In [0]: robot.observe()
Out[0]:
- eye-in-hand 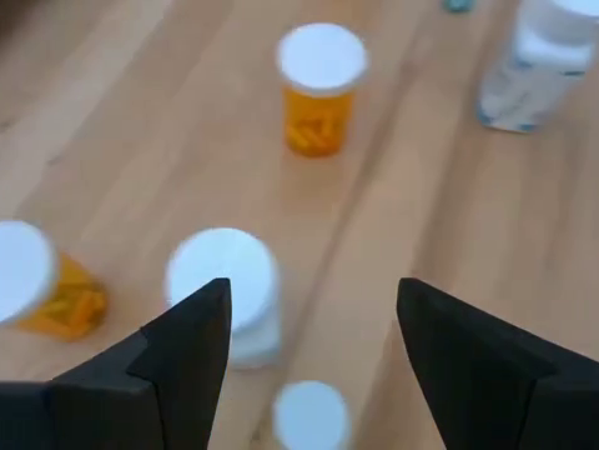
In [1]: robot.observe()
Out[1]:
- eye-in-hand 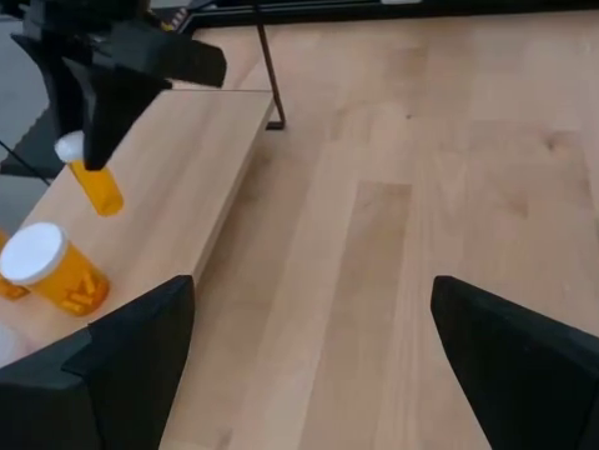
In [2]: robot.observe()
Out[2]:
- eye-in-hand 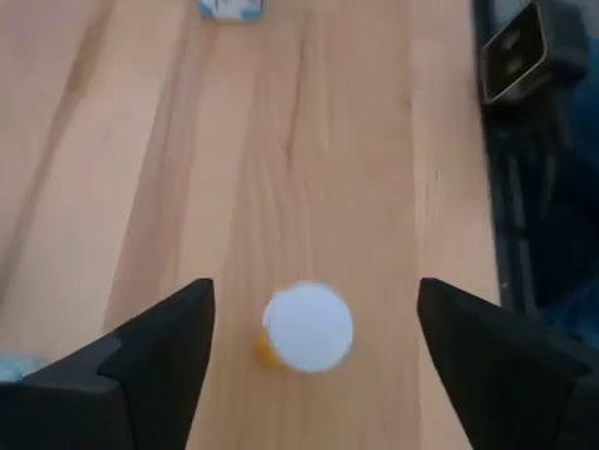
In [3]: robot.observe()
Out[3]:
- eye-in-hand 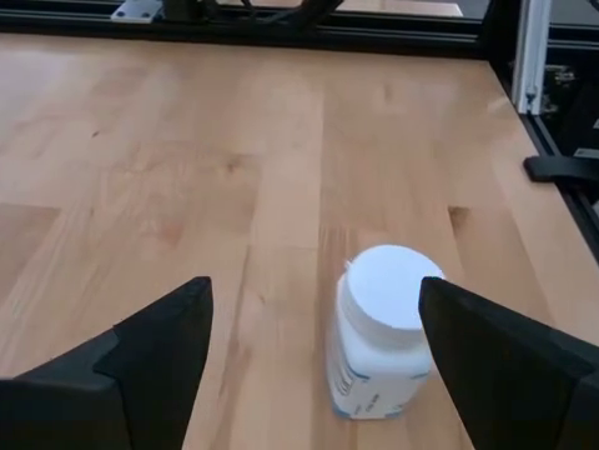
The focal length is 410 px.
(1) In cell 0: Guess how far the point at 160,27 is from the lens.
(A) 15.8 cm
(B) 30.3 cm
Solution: B
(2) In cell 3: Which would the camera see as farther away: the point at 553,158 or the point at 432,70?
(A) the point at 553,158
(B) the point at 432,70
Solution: B
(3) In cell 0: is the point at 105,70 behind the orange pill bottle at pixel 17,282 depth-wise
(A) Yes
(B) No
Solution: A
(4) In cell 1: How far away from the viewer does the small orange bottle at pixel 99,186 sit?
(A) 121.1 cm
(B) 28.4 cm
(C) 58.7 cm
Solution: B
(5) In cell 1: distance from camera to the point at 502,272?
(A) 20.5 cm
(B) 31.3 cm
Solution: B
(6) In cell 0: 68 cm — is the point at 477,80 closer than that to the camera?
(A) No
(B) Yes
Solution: B
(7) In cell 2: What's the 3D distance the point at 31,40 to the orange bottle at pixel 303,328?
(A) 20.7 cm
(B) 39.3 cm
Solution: A
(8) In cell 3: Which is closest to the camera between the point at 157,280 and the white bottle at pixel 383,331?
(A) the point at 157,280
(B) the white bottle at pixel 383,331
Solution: B
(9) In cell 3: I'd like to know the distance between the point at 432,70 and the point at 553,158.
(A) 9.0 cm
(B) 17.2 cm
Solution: B
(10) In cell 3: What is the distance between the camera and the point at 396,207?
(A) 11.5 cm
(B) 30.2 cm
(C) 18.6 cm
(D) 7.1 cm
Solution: B
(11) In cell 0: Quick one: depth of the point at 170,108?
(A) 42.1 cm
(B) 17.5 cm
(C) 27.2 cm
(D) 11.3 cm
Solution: C
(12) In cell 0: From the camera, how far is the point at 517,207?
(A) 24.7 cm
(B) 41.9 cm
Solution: A
